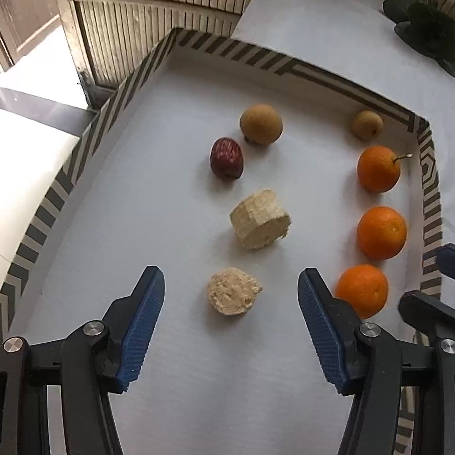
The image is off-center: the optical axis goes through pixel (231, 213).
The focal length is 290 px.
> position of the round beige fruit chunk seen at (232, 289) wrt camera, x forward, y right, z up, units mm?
(139, 1, -41)
